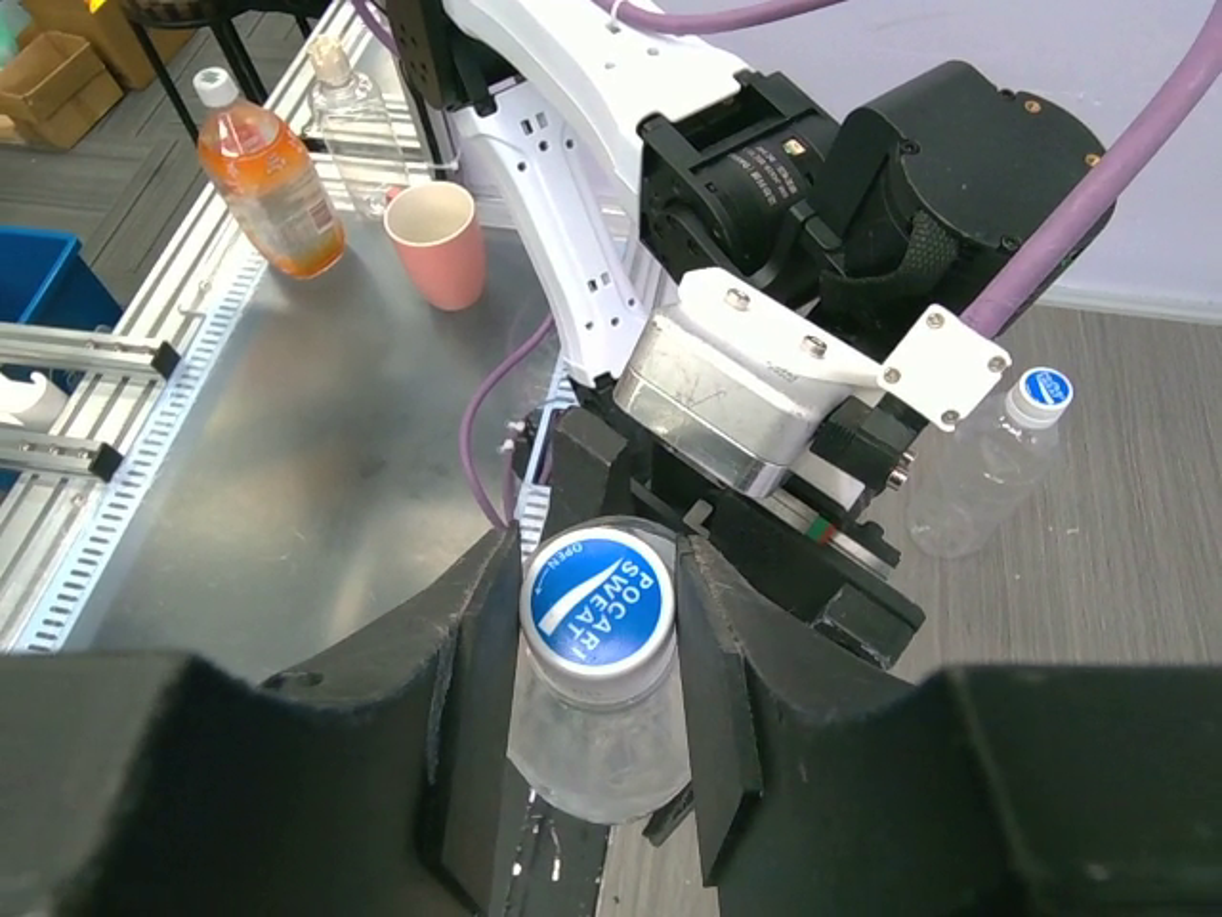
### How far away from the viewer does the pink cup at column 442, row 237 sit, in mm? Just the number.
717

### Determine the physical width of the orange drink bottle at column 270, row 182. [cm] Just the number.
8.8

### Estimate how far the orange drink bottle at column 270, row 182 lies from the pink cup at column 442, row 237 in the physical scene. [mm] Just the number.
158

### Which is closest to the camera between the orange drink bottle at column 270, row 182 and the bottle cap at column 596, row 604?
bottle cap

